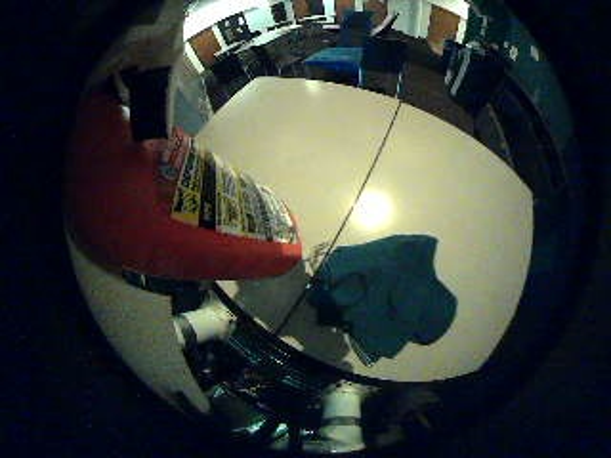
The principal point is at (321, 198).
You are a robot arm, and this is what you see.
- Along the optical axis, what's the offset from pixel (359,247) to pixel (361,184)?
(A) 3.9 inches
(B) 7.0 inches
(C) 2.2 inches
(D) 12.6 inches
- A
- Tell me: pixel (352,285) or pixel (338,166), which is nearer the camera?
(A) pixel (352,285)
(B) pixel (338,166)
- A
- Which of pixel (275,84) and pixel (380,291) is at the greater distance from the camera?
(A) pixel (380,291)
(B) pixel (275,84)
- B
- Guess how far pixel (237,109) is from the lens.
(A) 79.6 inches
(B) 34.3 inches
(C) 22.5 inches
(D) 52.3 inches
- C
